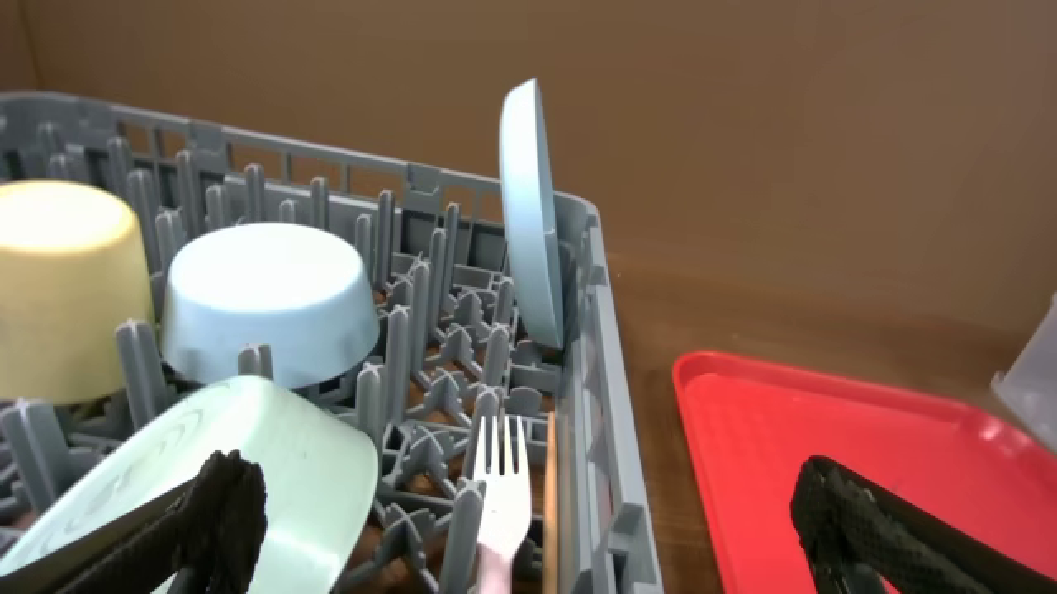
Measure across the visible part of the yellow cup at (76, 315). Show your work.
Physical size ≈ 10.2 cm
Edge pixels: (76, 183), (76, 401)
Size in the image = 401 - 183 = 218 px
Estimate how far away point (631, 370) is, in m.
0.431
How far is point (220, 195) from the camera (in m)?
0.377
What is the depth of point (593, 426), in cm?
26.3
